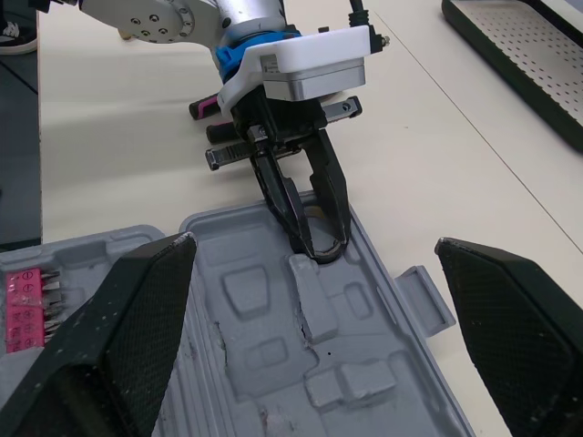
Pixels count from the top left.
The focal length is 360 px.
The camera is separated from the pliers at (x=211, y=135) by 28.2 centimetres.
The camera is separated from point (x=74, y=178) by 25.0 centimetres.
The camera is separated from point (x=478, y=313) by 8.3 centimetres.
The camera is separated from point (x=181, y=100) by 31.0 centimetres.
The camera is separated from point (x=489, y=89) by 41.0 centimetres.
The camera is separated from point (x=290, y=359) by 20.5 centimetres.
